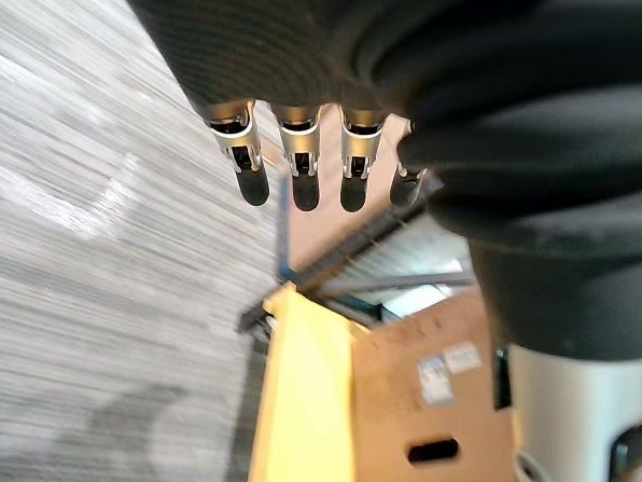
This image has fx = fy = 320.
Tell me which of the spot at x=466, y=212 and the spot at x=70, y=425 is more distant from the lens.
spot at x=70, y=425
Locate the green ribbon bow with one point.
No green ribbon bow visible.
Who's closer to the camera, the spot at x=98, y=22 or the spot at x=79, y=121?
spot at x=79, y=121
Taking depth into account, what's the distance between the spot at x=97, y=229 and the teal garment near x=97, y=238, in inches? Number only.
Not in frame.
